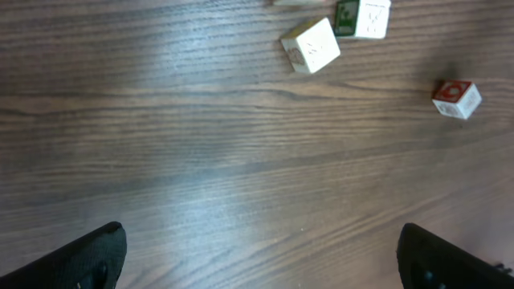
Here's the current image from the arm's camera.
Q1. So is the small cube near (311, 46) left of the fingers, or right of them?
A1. right

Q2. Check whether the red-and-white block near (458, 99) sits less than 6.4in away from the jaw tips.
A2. nope

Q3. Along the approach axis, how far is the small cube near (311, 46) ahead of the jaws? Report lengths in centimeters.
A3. 13.6cm

